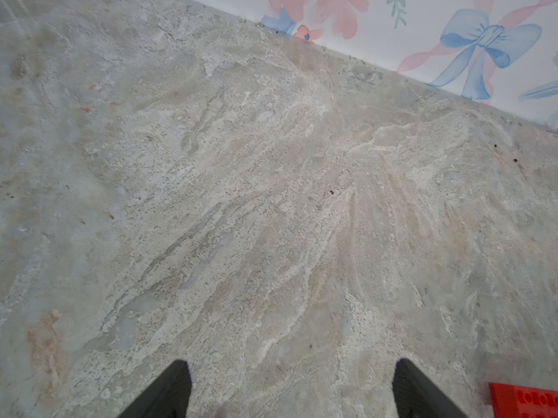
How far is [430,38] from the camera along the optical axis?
0.397 meters

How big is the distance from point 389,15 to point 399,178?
0.760 feet

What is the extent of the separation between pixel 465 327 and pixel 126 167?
14.57 inches

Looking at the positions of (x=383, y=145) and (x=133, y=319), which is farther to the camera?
(x=383, y=145)

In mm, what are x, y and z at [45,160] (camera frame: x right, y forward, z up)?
(-203, 242, 39)

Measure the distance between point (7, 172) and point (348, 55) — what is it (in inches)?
17.42

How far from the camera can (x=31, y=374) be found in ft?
0.588

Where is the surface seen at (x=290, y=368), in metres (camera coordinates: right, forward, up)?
(0.010, 0.210, -0.123)

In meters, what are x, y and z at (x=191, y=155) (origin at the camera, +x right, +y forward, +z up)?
(-0.088, 0.274, 0.050)

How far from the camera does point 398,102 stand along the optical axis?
1.273ft

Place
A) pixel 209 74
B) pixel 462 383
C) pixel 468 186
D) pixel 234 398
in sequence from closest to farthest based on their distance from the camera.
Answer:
pixel 234 398 < pixel 462 383 < pixel 209 74 < pixel 468 186

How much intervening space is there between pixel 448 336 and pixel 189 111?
350mm

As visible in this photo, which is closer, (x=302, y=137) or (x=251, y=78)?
(x=302, y=137)

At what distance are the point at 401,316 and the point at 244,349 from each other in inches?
6.09

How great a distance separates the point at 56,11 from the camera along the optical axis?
1.023 feet

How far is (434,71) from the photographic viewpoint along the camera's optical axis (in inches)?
17.11

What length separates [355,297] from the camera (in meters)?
0.247

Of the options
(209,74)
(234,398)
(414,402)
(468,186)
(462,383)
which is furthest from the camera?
(468,186)

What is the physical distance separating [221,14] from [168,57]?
115 millimetres

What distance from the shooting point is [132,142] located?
0.267m

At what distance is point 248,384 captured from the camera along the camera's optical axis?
20.0cm

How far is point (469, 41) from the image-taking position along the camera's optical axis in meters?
0.395

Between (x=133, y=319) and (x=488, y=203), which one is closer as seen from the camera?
(x=133, y=319)
